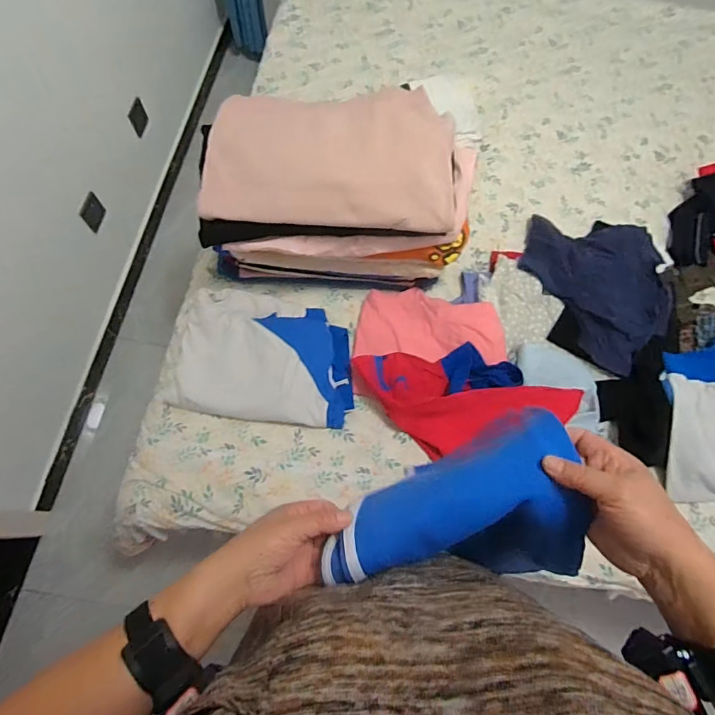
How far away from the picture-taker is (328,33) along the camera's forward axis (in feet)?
4.576

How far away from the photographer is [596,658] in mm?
258

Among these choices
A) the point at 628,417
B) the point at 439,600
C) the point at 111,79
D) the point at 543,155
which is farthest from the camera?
the point at 111,79

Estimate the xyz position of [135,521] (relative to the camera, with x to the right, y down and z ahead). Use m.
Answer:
(-0.467, 0.345, 0.949)

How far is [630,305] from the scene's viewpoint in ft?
3.444

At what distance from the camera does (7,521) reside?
1276 millimetres

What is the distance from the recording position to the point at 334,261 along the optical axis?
1008mm

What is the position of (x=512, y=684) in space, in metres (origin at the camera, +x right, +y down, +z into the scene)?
(0.082, 0.172, 0.238)

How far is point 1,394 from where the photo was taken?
121.5 centimetres

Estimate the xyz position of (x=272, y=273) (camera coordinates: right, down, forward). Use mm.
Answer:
(-201, -197, 1075)

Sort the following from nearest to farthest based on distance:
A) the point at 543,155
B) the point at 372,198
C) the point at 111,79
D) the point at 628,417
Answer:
the point at 372,198
the point at 628,417
the point at 543,155
the point at 111,79

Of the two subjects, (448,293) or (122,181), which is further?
(122,181)

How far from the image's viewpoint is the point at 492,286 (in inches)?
42.27

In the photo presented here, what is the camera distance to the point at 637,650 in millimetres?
348

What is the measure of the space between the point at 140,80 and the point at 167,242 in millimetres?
541

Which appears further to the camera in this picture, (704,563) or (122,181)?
(122,181)

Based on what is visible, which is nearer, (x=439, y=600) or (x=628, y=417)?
(x=439, y=600)

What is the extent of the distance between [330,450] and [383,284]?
1.346ft

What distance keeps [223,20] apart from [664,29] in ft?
5.395

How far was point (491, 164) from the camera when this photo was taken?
1.264m

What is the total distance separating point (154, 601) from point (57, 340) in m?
1.302

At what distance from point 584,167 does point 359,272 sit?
0.757m

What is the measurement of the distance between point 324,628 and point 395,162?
77.2cm
